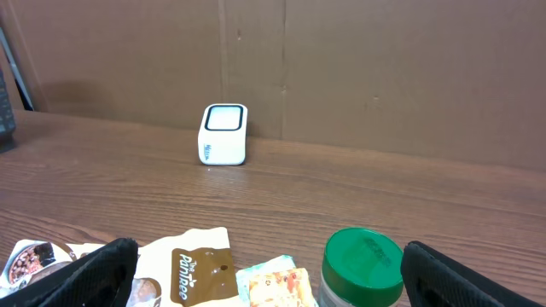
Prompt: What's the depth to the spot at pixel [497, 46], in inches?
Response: 18.5 in.

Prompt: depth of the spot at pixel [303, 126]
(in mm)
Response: 635 mm.

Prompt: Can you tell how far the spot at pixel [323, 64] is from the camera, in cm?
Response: 56.6 cm.

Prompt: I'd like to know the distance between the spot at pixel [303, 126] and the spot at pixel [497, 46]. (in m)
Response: 0.376 m.

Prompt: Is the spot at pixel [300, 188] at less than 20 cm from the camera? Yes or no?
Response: No.

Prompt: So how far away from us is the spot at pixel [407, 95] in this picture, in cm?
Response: 54.2 cm.

